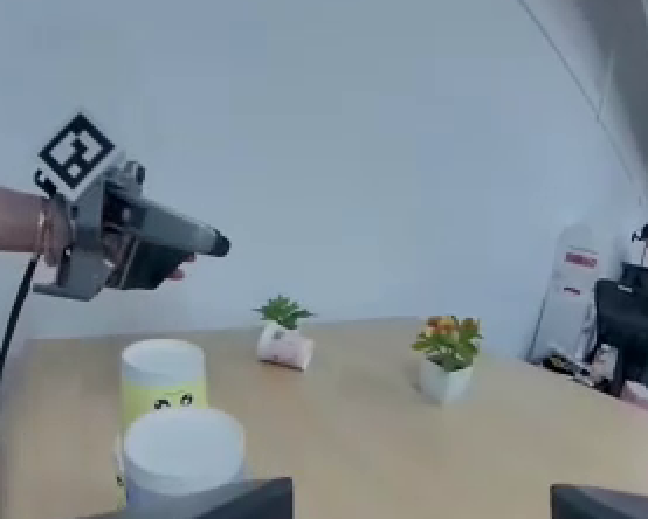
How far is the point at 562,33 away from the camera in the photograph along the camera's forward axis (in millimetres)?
1511

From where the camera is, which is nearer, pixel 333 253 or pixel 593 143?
pixel 333 253

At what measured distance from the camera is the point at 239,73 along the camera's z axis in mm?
763

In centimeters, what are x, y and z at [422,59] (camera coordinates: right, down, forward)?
(28.0, -64.3, 103.2)

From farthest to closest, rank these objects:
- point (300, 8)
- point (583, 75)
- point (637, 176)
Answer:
1. point (637, 176)
2. point (583, 75)
3. point (300, 8)

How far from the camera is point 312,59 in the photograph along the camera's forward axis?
2.774 feet

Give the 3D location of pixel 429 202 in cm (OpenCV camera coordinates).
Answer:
(35.0, -20.2, 116.3)

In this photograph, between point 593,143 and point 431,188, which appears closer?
point 431,188

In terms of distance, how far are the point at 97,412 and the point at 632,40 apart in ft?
13.778

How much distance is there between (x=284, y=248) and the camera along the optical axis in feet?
2.949

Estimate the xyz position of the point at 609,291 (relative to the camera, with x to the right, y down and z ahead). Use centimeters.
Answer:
(160.3, 13.9, 157.0)

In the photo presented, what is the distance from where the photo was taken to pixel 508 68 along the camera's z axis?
4.218 ft

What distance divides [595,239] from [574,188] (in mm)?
374

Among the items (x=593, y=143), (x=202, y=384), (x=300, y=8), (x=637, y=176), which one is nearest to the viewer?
(x=202, y=384)

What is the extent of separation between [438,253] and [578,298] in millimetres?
1273

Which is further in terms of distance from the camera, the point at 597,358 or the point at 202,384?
the point at 597,358

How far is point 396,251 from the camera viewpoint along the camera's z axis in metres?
1.118

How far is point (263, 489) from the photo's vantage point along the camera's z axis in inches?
3.29

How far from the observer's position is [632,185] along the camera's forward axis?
2902 millimetres

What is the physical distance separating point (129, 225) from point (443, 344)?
45.6cm

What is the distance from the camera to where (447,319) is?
565 mm

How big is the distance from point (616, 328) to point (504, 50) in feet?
5.125

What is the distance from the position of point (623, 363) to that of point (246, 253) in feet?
6.436
